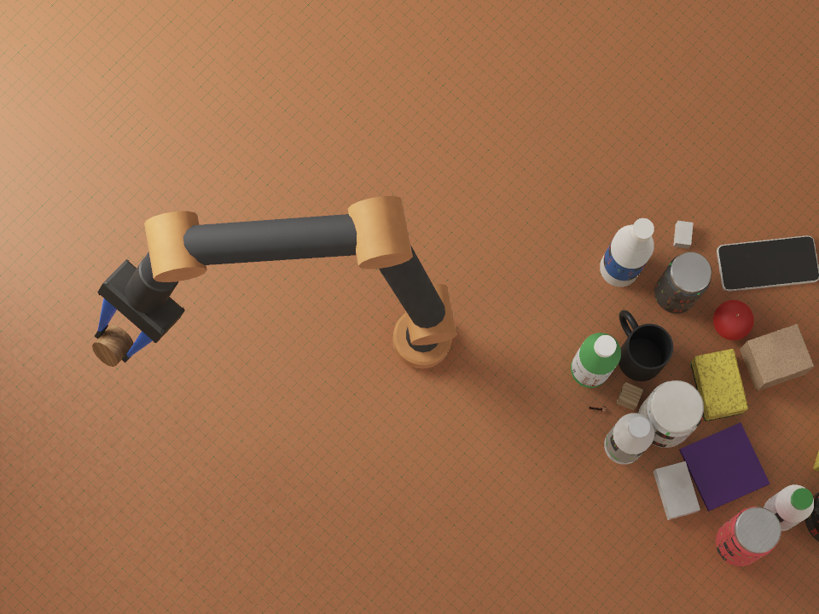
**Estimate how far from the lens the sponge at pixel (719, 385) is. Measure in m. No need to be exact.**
3.5 metres.

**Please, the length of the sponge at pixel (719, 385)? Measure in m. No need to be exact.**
0.1 metres.

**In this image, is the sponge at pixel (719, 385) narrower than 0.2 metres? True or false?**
True.

